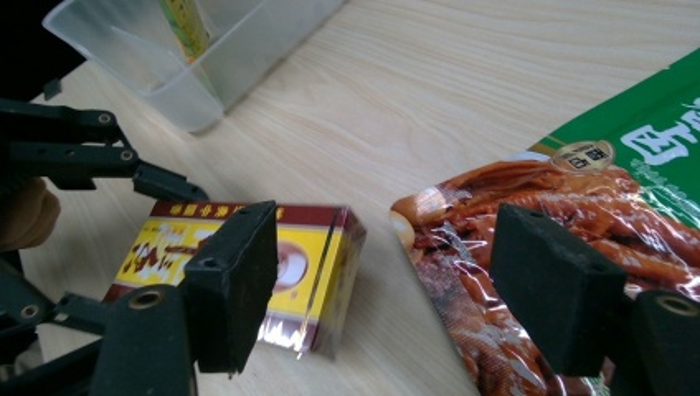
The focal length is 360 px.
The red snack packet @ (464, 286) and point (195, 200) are 14 cm apart.
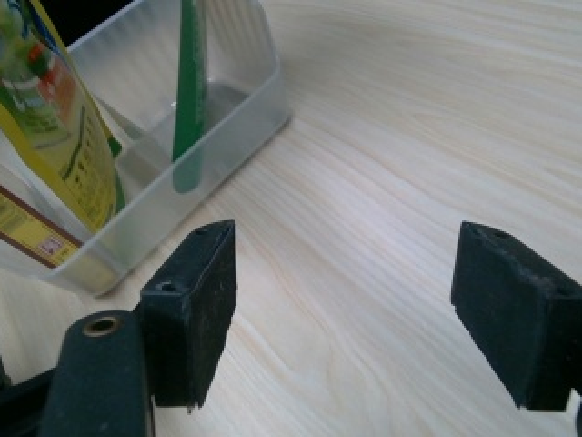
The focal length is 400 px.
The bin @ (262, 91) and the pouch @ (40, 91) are 13 cm apart.
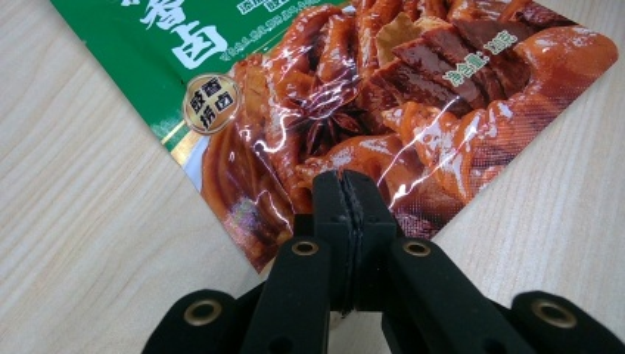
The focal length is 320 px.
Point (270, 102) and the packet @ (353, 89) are 3 cm apart.
